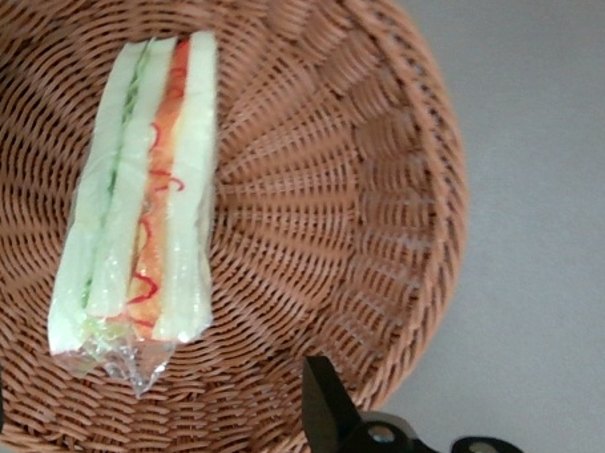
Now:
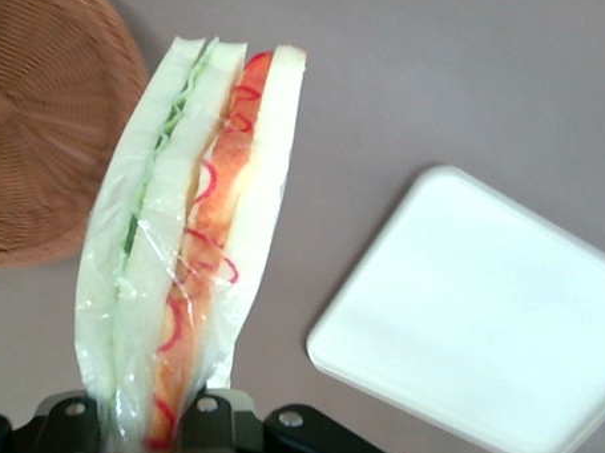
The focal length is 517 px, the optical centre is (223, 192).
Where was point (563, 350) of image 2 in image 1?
out of view
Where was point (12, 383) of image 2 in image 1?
out of view
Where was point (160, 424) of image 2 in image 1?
moved
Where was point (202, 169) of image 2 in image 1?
moved
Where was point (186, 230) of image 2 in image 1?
moved
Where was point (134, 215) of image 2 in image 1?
moved
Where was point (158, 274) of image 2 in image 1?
moved
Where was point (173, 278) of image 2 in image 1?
moved
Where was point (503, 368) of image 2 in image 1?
out of view
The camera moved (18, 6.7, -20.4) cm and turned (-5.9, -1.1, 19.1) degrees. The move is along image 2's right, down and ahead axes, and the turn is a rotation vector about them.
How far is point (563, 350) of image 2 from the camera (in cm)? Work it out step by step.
Same point in image 1: out of view, so can't triangulate
Estimated depth ≈ 59.9 cm
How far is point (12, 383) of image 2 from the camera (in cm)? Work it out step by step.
Same point in image 1: out of view, so can't triangulate
Estimated depth ≈ 59.8 cm
